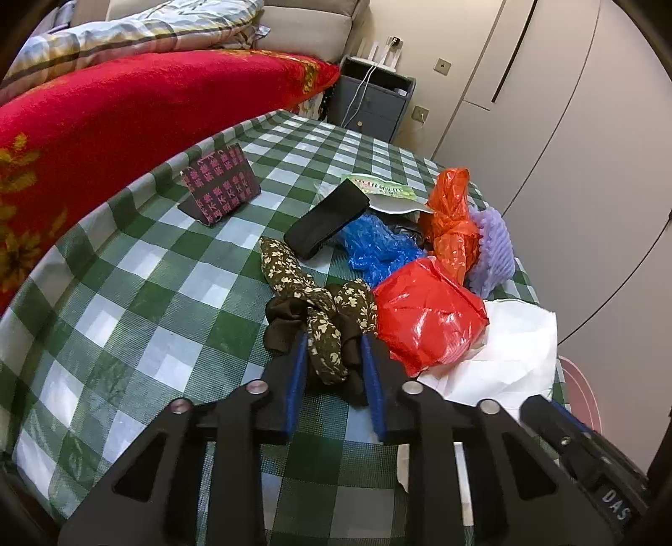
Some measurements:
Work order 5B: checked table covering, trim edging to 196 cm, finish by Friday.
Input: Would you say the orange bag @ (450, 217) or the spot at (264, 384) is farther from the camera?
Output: The orange bag @ (450, 217)
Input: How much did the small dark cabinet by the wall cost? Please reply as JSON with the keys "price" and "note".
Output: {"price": null, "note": "The photo doesn't show what the cabinet cost."}
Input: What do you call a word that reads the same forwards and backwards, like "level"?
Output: It's called a palindrome.
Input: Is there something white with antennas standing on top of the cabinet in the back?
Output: Yes, a white device with upright antennas sits on top of it.
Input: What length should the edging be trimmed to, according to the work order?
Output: 196 cm
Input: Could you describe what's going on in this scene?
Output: A dark two-fingered gripper reaches over a table with a green and white checked cover, its tips around a dark bow-like piece of fabric with a pale floral pattern. Nearby are crumpled plastic in red, orange and blue, a black item, a bumpy lilac object and some white material. Behind the table are a red cover with bedding on it, a small cabinet and pale wardrobe-like doors.
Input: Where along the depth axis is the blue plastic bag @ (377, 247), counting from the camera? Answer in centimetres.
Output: 20 cm
